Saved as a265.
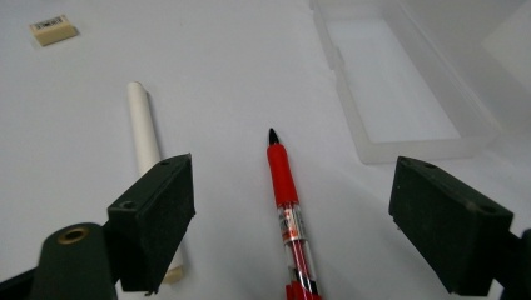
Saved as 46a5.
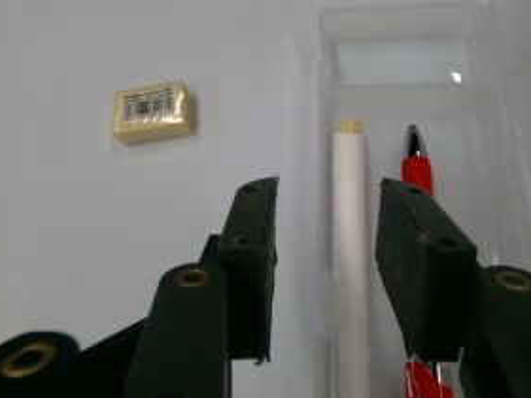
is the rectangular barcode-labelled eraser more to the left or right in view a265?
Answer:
left
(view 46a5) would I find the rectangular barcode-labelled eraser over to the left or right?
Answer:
left
